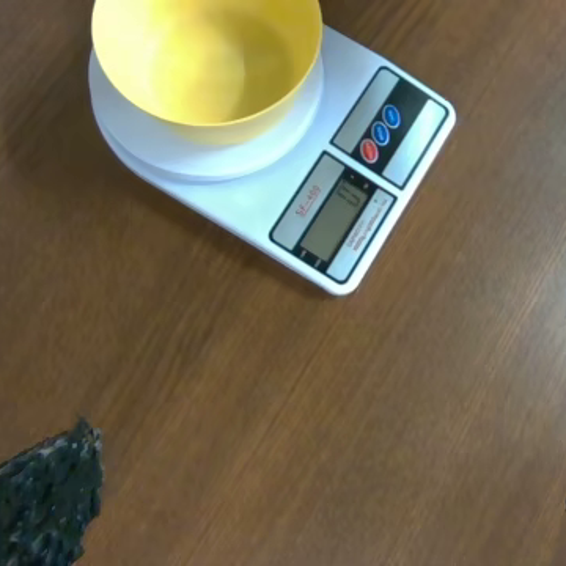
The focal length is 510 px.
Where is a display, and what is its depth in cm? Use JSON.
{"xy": [346, 202], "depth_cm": 32.1}
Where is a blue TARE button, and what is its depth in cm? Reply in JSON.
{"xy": [392, 115], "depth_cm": 33.5}
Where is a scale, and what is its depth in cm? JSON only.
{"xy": [307, 189], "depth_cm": 31.8}
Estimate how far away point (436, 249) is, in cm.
34.0
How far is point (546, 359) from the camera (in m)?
0.329
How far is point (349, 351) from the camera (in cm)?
32.2
